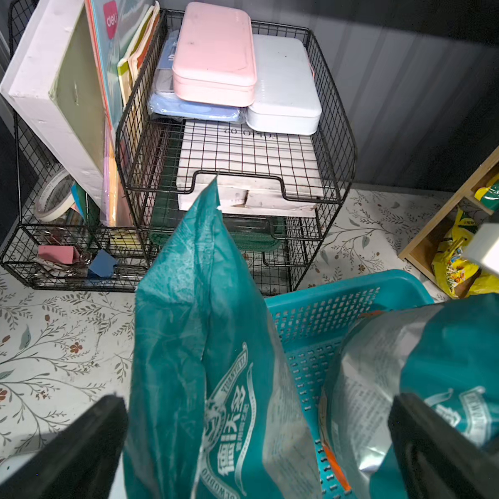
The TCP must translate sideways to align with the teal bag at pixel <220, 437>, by 18 mm left.
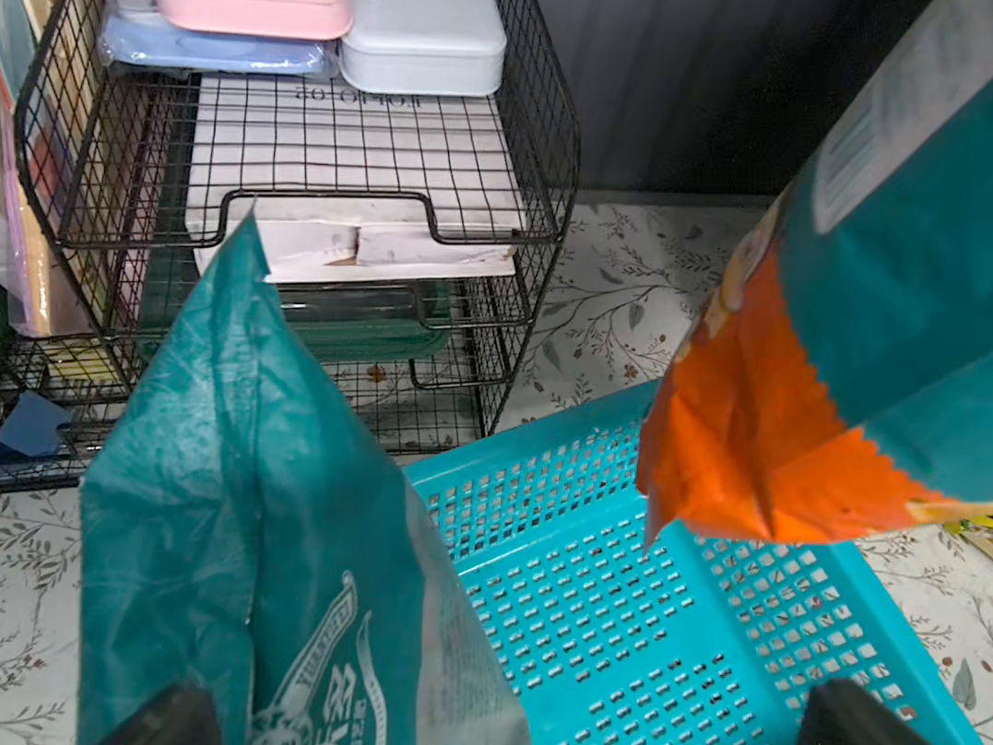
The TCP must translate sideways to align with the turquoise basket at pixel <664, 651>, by 109 mm right.
